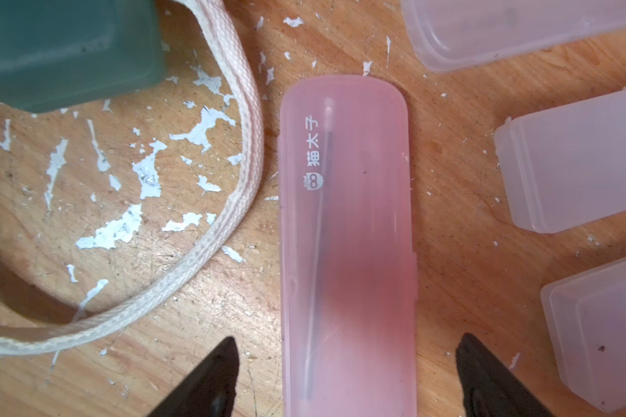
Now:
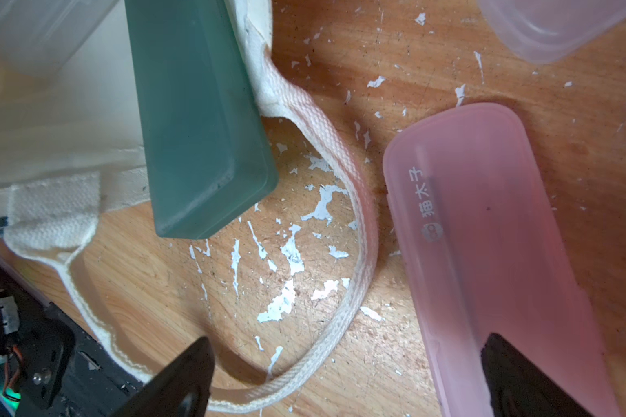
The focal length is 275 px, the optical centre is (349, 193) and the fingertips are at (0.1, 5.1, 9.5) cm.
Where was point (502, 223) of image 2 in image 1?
[372, 189]
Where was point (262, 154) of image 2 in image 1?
[150, 35]
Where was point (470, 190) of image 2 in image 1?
[354, 153]
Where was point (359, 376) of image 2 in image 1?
[202, 316]
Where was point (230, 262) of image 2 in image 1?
[45, 166]
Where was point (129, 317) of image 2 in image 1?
out of view
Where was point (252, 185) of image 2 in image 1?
[130, 69]
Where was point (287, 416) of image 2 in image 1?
[96, 360]
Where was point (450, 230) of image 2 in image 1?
[329, 183]
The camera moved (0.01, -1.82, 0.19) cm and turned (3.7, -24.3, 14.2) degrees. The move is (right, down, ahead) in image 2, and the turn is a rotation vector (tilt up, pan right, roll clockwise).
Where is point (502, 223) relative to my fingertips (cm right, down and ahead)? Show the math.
Match in image 1: (372, 189)
Lens distortion: small, but non-square pixels can throw off triangulation
Depth ≈ 14.7 cm
Right of the camera = (x - centre x) * depth / focal length = (502 - 349) * 14.7 / 275 = 8.2 cm
Down from the camera = (y - centre y) * depth / focal length = (223 - 193) * 14.7 / 275 = 1.6 cm
From the fingertips = (right, down, depth) - fingertips = (8.2, 1.6, 14.7) - (0.1, 5.1, 9.5) = (8.1, -3.5, 5.2) cm
Between the fingers? no
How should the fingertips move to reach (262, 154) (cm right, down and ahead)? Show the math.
Match in image 1: (150, 35)
Lens distortion: small, but non-square pixels can throw off triangulation
Depth ≈ 14.3 cm
Right of the camera = (x - centre x) * depth / focal length = (262 - 349) * 14.3 / 275 = -4.5 cm
Down from the camera = (y - centre y) * depth / focal length = (154 - 193) * 14.3 / 275 = -2.0 cm
From the fingertips = (right, down, depth) - fingertips = (-4.5, -2.0, 14.3) - (0.1, 5.1, 9.5) = (-4.6, -7.1, 4.8) cm
Between the fingers? no
